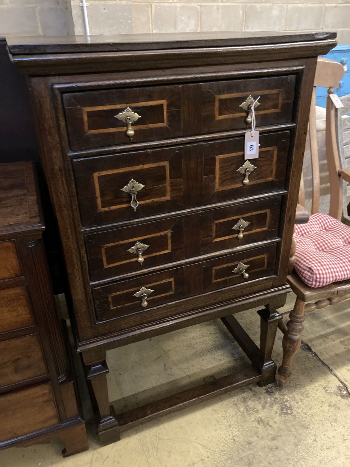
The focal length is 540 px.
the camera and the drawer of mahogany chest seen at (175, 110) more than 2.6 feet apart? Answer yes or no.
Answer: Yes
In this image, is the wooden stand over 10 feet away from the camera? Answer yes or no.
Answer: No
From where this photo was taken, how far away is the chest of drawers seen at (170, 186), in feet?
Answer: 5.5 feet
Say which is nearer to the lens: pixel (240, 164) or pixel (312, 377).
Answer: Pixel (240, 164)
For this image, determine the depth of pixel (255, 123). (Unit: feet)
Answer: 5.5 feet
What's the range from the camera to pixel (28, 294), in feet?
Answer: 5.5 feet
